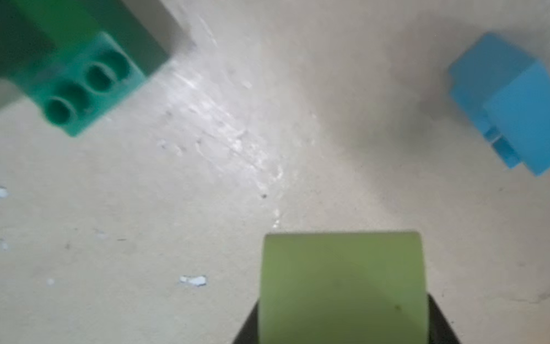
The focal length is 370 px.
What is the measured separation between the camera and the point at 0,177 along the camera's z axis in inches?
6.23

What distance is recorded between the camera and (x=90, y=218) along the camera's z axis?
0.541 ft

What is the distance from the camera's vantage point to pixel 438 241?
159mm

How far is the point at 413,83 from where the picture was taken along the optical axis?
124 millimetres

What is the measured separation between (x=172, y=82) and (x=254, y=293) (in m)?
0.095

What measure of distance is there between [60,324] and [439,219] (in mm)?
173

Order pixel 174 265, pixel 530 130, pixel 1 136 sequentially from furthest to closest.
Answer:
1. pixel 174 265
2. pixel 1 136
3. pixel 530 130

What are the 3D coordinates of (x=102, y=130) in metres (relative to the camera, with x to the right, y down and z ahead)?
(-0.059, -0.015, 0.145)

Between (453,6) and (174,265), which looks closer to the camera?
(453,6)

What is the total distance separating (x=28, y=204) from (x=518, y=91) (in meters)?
0.176

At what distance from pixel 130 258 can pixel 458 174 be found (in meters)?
0.139

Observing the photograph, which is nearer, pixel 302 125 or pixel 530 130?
pixel 530 130

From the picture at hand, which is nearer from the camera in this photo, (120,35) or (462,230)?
(120,35)

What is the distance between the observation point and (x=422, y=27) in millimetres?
114

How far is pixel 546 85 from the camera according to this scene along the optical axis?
0.088 metres

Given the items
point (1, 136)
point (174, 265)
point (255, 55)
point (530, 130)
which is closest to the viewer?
point (530, 130)

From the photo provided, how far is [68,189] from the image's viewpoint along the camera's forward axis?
159mm

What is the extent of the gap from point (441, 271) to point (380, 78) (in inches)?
3.70

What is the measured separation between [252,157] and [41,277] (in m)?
0.104

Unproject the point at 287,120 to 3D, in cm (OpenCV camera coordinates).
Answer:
(0.6, -1.8, 13.6)

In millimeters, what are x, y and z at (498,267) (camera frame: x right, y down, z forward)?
(104, 41, 164)

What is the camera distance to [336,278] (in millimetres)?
75

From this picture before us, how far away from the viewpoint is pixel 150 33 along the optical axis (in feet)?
0.410
